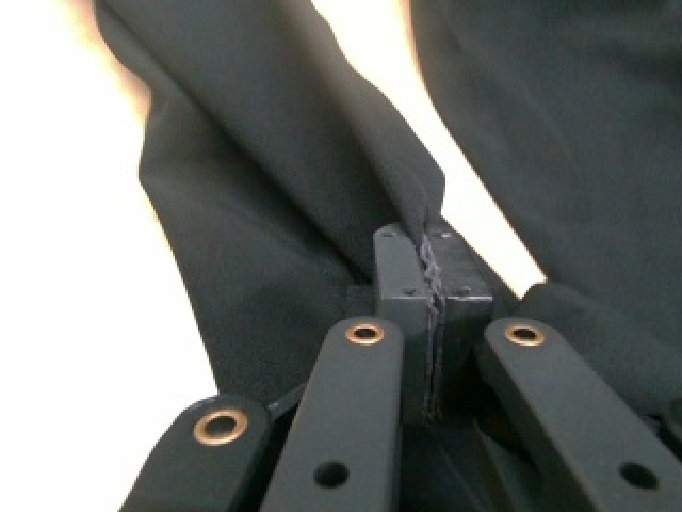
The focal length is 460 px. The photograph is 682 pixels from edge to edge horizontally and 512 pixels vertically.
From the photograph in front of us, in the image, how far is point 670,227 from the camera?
0.572ft

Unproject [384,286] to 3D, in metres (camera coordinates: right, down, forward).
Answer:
(0.008, 0.006, 0.087)

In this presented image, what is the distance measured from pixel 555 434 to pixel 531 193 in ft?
0.46

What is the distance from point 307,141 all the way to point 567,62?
0.13 meters

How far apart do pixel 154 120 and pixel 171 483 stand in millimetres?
115

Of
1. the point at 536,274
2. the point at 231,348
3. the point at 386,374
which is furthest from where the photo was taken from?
the point at 536,274

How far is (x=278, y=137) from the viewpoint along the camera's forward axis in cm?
14.9

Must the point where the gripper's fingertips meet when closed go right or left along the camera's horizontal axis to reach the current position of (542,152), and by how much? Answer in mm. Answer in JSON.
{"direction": "right", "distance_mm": 65}

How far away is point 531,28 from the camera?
0.20m

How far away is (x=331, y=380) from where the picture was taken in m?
0.07

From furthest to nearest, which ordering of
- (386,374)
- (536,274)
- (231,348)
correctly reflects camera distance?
(536,274) → (231,348) → (386,374)

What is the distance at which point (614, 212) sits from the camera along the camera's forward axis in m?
0.17

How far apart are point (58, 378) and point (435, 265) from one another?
98 millimetres

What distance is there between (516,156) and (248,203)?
10.7 centimetres

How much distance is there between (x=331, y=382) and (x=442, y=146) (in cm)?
13.5

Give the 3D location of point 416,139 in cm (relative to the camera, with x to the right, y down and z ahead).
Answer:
(2.7, -4.2, 16.5)

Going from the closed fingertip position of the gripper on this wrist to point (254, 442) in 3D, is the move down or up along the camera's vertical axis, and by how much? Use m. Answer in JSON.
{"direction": "down", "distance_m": 0.021}

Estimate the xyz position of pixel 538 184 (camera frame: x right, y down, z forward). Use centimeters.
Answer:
(7.7, -2.8, 17.7)

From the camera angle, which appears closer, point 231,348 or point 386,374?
point 386,374

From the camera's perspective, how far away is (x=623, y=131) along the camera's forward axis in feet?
0.62

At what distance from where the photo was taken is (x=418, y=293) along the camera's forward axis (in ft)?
0.28

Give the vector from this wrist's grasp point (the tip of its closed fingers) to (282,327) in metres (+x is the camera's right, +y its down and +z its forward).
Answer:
(-0.032, 0.017, 0.011)

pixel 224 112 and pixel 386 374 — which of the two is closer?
pixel 386 374

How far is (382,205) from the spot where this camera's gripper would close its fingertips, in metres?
0.04

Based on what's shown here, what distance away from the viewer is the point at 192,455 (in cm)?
5.6

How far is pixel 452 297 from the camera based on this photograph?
0.269 ft

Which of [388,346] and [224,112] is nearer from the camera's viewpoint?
[388,346]
